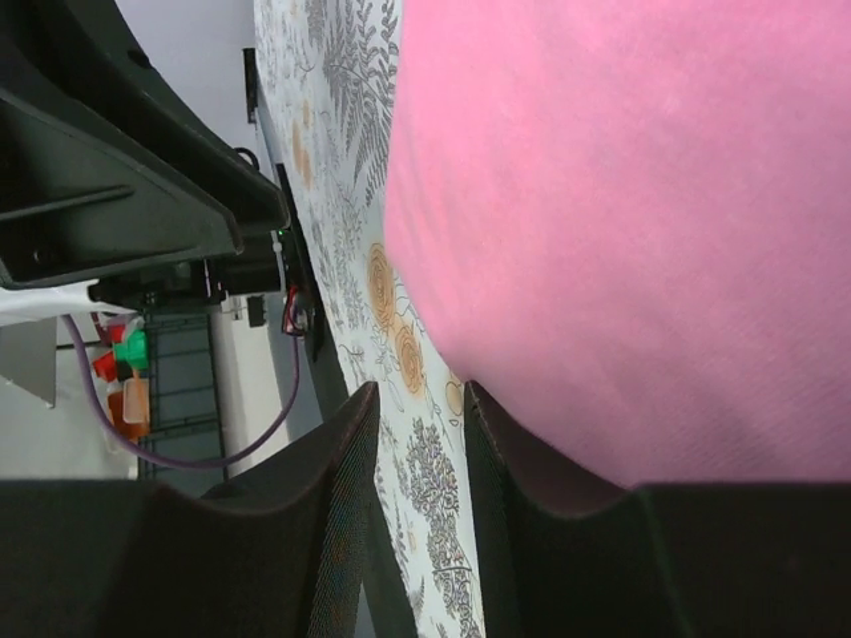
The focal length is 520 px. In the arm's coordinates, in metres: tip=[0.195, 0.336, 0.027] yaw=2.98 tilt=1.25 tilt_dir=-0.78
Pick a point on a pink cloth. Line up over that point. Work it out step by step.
Pink cloth: at (618, 219)
Going straight down, the gripper lands at: (442, 388)
Gap right in the image ≈ 0.069 m
Gap up in the image ≈ 0.054 m
Image right, in the arm's axes = (cos(yaw), sin(yaw)) = (cos(2.98), sin(2.98)) = (-0.987, 0.161)
Image up, in the arm's axes = (-sin(yaw), cos(yaw)) = (-0.161, -0.987)
Move = gap right × image right + gap up × image up = 0.069 × (-0.987, 0.161) + 0.054 × (-0.161, -0.987) = (-0.077, -0.042) m
Goal = tip + move = (0.195, 0.336) + (-0.077, -0.042) = (0.118, 0.294) m
Length of the move = √((-0.077)² + (-0.042)²) = 0.088 m
Lined up before the move (within 0.02 m)? 0.088 ≥ 0.02, so no
